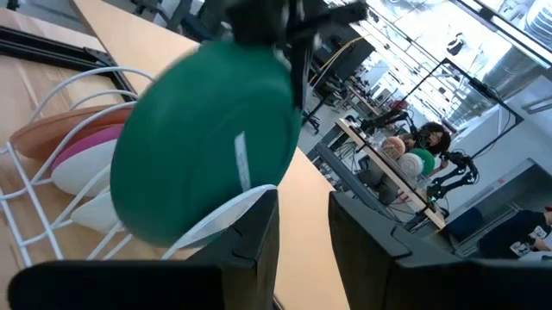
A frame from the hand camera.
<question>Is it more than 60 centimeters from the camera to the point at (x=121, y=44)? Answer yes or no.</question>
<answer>Yes</answer>
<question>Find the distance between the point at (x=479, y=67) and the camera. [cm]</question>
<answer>343.3</answer>
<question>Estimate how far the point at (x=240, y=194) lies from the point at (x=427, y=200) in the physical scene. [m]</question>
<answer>2.476</answer>
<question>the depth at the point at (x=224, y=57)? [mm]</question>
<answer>236</answer>
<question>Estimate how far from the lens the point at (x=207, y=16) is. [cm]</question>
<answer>312.7</answer>
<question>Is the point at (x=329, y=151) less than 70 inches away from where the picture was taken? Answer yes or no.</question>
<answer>No</answer>
